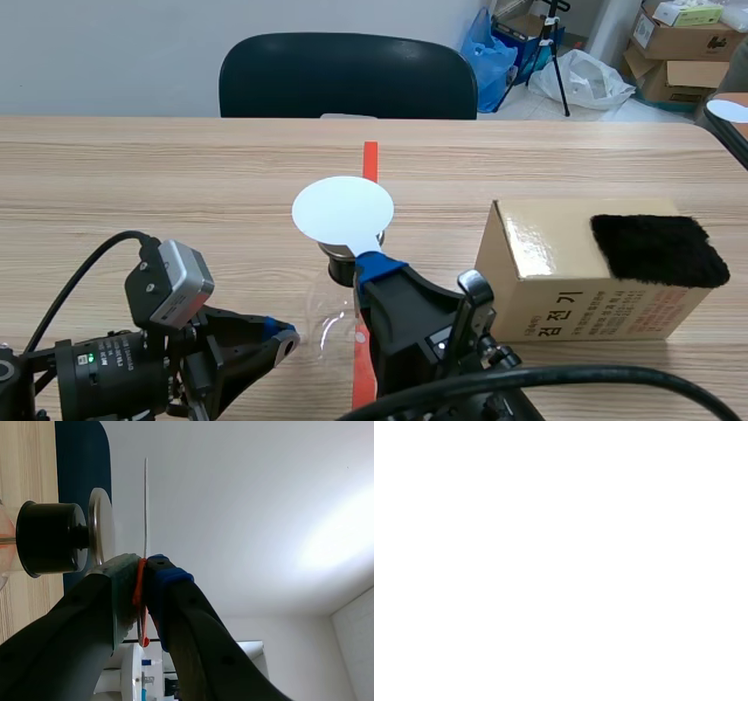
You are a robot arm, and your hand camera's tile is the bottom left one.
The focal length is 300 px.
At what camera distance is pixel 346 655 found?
2551mm

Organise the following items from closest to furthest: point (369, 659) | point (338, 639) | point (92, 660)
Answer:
point (92, 660), point (369, 659), point (338, 639)

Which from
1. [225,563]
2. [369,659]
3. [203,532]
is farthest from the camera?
[369,659]

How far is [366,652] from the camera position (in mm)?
2340

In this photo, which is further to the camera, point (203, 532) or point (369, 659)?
point (369, 659)

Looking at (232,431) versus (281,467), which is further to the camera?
(281,467)

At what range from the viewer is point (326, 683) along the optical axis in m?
2.511

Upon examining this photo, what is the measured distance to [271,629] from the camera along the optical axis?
2716 mm

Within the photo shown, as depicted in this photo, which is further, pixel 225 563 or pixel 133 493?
pixel 225 563

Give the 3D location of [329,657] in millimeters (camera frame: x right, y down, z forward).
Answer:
(1220, 829, 2608)

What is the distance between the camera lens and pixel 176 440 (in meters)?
1.113

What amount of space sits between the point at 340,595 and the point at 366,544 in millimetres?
736

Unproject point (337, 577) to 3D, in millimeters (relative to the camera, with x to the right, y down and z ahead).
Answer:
(1054, 117, 2128)

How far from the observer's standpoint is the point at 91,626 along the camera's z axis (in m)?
0.085

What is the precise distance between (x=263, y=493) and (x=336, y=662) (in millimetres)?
1914

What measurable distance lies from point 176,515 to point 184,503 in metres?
0.098

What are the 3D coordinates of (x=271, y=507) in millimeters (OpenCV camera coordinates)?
(413, -261, 1474)

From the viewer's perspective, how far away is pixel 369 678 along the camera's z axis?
231.0cm

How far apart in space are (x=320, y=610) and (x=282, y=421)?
2000 millimetres

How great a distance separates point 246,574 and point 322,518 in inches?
25.47

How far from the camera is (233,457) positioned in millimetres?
1201

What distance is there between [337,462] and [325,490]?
15.8 centimetres

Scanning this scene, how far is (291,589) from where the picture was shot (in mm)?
2273
